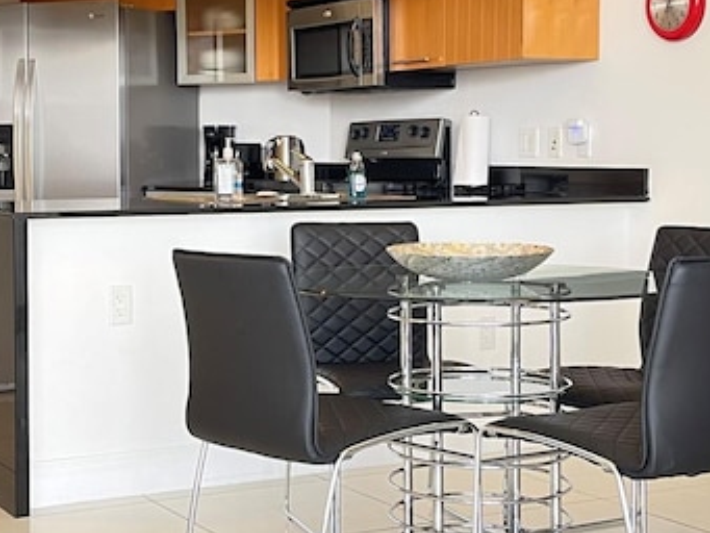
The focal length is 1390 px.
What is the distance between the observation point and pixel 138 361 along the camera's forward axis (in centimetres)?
443

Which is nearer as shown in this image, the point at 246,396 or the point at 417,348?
the point at 246,396

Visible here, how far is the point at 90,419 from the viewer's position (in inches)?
171

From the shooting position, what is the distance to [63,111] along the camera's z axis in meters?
6.79

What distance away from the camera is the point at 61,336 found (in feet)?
14.1

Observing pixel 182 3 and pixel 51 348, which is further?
pixel 182 3

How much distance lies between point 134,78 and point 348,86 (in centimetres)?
121

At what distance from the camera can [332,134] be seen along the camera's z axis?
7.22 metres

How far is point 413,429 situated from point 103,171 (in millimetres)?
3952

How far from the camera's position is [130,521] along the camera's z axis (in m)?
4.11

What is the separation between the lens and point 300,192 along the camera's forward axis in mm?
6346

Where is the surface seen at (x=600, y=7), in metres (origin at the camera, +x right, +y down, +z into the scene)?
(0.95, -1.01, 5.48)

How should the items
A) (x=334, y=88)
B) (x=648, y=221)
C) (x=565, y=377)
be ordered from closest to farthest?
(x=565, y=377) < (x=648, y=221) < (x=334, y=88)

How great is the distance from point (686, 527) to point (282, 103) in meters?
3.73

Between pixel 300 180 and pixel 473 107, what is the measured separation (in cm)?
82

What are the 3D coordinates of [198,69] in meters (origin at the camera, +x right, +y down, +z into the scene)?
(-0.79, -1.00, 7.03)

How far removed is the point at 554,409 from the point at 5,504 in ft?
5.73

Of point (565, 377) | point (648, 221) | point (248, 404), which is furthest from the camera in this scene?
point (648, 221)

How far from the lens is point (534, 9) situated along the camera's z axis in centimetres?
538

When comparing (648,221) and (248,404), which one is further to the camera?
(648,221)

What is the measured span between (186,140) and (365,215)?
266cm

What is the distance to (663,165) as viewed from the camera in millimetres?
5235

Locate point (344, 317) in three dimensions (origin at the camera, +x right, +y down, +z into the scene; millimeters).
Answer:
(-32, 153, 4216)
